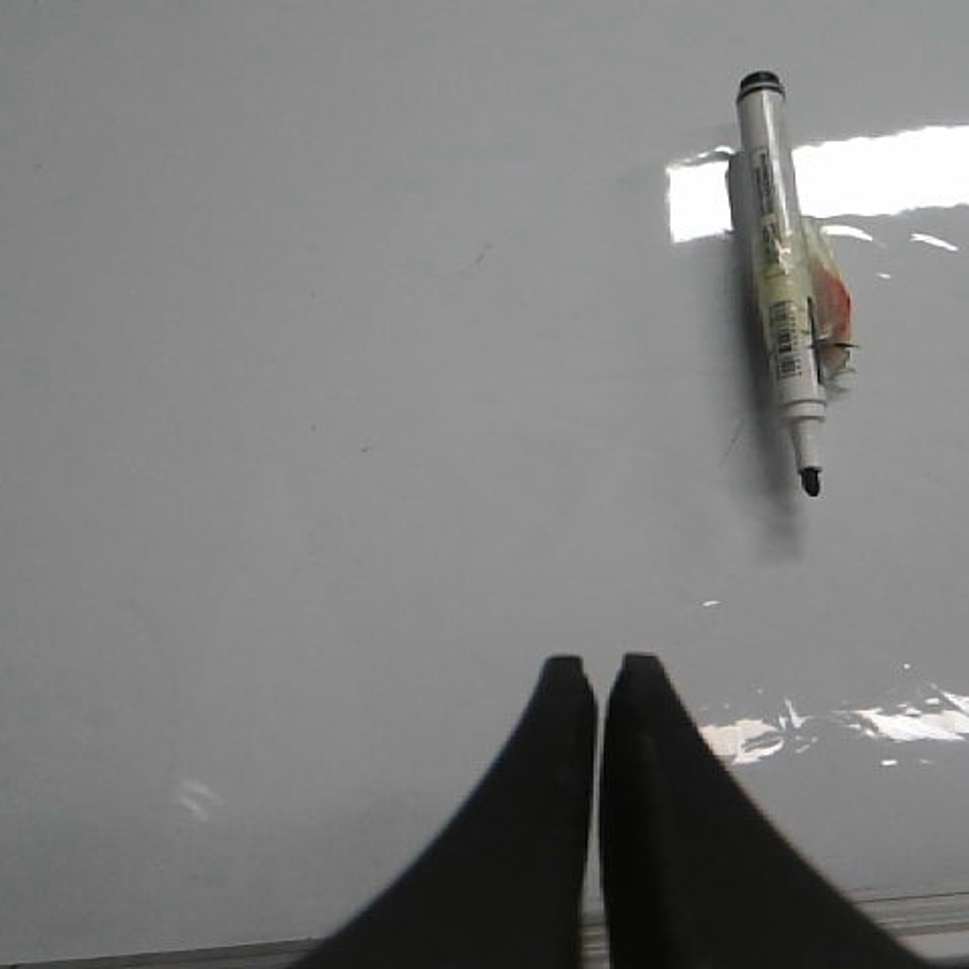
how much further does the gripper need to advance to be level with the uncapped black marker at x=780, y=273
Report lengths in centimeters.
Around 19 centimeters to go.

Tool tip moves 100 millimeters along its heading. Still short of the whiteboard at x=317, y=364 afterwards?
Yes.

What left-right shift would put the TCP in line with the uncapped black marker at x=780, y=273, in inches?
For the uncapped black marker at x=780, y=273: 2 inches to the right.

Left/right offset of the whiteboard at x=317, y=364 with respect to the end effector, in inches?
Just about 3 inches to the left.

